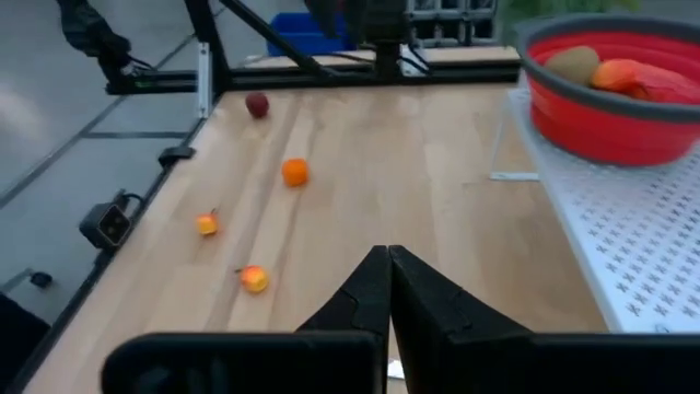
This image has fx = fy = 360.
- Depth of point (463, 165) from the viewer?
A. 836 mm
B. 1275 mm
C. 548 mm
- C
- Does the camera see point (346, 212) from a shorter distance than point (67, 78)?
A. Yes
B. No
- A
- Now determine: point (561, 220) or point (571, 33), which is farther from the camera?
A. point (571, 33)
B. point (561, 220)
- A
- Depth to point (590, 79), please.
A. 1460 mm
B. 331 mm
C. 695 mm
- B
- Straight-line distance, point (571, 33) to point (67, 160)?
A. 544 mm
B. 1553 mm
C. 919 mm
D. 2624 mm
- D
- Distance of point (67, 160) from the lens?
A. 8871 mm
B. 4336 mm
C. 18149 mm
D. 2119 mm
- D
